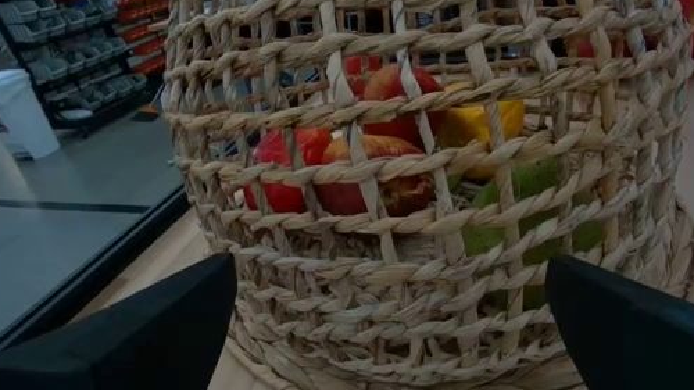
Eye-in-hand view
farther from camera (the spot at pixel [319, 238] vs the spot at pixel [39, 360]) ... The spot at pixel [319, 238].
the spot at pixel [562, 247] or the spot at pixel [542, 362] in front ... The spot at pixel [562, 247].
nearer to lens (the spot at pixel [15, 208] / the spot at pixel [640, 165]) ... The spot at pixel [640, 165].
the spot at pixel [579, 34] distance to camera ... 172 mm.
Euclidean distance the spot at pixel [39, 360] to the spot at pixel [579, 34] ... 193 mm.
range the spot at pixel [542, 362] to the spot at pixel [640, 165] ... 108 mm.
